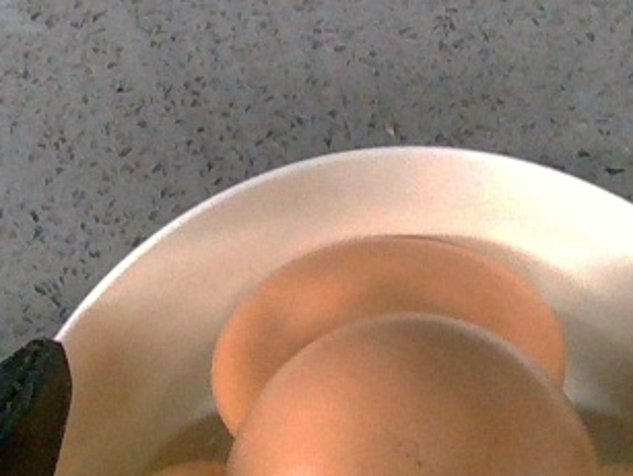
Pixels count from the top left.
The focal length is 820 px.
point (297,205) camera distance (centimeters): 13.8
point (446,198) z distance from camera (centimeters): 13.8
lens-to-point (42,87) distance (centimeters): 21.0
point (139,108) depth value (centimeters): 20.4
